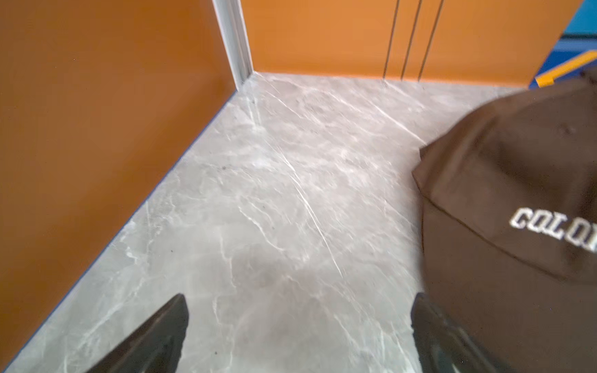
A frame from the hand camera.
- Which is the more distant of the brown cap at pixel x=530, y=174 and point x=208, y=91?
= point x=208, y=91
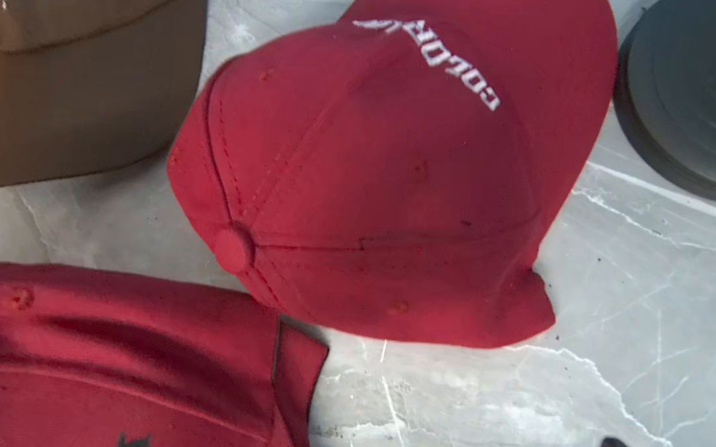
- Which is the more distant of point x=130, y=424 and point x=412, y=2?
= point x=412, y=2
